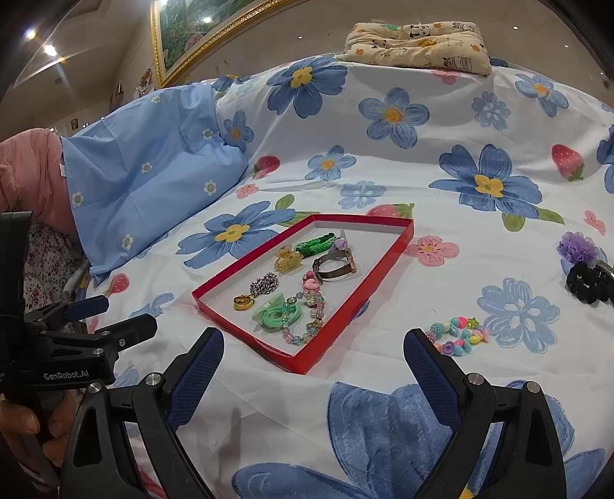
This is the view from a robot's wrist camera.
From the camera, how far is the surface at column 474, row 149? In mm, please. 433 mm
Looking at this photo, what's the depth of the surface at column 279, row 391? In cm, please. 14.6 cm
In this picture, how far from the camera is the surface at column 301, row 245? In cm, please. 39.2 cm
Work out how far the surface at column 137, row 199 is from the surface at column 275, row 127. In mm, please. 491 mm
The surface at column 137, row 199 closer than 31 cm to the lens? No
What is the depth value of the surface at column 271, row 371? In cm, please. 16.3 cm
